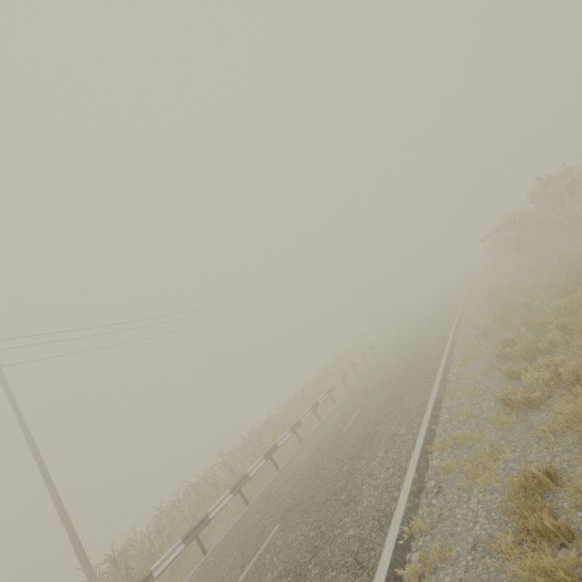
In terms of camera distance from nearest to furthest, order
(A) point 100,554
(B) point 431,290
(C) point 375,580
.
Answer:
1. (C) point 375,580
2. (A) point 100,554
3. (B) point 431,290

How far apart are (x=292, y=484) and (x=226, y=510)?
18.6ft

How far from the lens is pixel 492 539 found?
3.62 meters

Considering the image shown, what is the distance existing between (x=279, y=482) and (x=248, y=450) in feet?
17.6

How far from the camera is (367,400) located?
40.8 ft

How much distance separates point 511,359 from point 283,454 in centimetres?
1160

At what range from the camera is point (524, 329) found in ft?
26.1

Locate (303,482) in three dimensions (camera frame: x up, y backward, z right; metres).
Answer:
(-5.58, -8.72, 0.37)

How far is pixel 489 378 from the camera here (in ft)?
24.8

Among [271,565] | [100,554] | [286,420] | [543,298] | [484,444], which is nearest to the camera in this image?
[484,444]

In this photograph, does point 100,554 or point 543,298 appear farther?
point 100,554

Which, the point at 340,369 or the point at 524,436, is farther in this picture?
the point at 340,369

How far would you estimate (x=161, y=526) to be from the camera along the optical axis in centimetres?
1054

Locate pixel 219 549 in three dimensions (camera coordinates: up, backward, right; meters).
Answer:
(-7.39, -8.54, -2.05)

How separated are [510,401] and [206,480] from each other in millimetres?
12087

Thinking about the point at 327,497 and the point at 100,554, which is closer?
the point at 327,497

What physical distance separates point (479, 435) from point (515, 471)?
4.29ft

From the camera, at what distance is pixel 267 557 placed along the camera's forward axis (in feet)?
20.3

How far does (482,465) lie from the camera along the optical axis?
491 cm

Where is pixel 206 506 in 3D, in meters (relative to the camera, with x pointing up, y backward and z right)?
(-9.00, -12.48, -3.50)

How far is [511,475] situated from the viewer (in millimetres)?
4317
